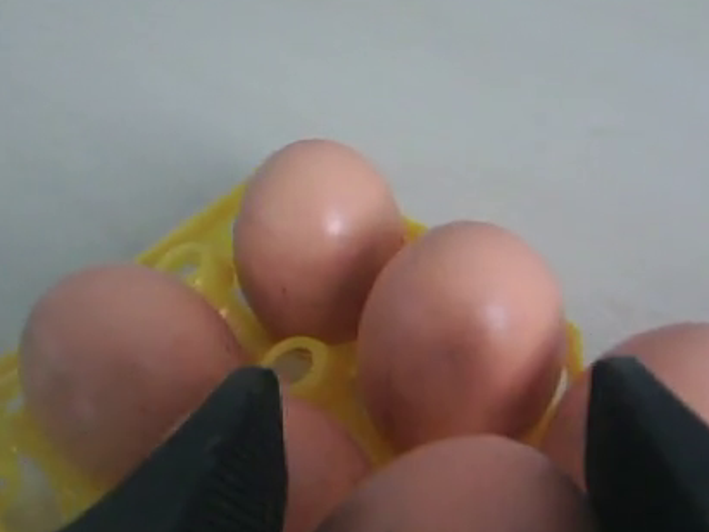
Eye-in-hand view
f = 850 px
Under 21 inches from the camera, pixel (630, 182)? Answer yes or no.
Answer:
Yes.
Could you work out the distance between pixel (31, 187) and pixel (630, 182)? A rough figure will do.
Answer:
9 inches.
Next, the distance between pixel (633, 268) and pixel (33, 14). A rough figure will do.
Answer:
13 inches.
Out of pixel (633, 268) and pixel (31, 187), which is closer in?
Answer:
Pixel (633, 268).
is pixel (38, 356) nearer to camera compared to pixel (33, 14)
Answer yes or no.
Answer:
Yes.
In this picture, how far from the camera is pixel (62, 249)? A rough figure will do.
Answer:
12 inches.
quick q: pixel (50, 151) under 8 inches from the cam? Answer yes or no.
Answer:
No.
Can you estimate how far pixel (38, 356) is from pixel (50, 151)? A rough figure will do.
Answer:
8 inches.
